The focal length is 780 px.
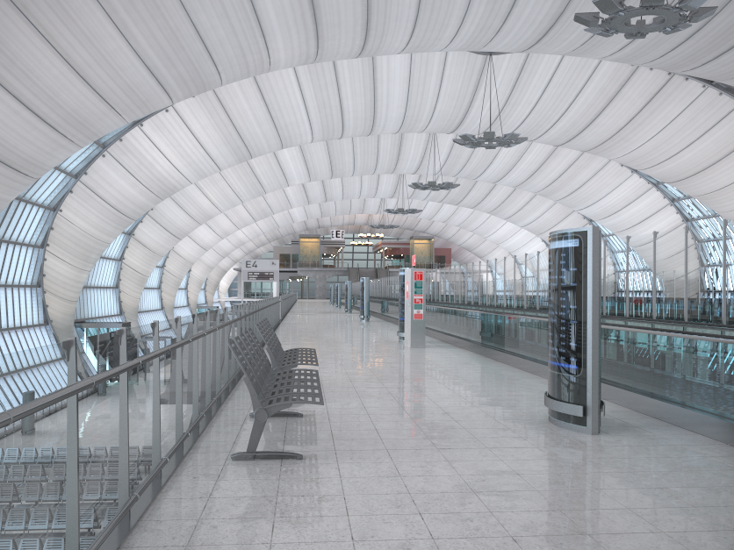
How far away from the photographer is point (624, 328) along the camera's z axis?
29.0 ft

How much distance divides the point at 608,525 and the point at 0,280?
134ft

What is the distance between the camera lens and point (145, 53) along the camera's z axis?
27458mm

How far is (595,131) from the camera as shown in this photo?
48531 mm

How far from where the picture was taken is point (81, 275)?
4788 cm

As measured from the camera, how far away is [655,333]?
809 cm

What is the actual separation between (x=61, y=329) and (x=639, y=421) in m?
44.8

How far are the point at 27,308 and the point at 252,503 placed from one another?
4307 cm

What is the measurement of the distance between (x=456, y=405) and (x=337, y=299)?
49972 mm

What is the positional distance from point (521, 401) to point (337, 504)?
486 cm

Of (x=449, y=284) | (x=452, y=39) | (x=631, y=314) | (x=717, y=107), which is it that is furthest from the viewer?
(x=717, y=107)

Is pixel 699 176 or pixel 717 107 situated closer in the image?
pixel 717 107

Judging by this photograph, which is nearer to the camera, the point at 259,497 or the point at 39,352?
the point at 39,352

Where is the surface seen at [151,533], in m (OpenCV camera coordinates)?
(-1.13, 1.36, 4.11)

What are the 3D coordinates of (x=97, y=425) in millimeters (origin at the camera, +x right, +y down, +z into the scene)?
(-1344, 751, 3924)

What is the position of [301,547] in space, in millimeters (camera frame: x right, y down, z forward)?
(-325, 1361, 3876)

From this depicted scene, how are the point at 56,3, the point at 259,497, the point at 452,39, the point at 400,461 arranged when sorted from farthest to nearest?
1. the point at 452,39
2. the point at 56,3
3. the point at 400,461
4. the point at 259,497

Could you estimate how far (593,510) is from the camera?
14.9ft

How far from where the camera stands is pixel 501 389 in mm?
10237

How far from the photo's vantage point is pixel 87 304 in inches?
2162

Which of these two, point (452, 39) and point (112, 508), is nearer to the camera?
point (112, 508)

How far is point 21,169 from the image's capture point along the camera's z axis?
29561 mm

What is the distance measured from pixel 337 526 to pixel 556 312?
3899 mm
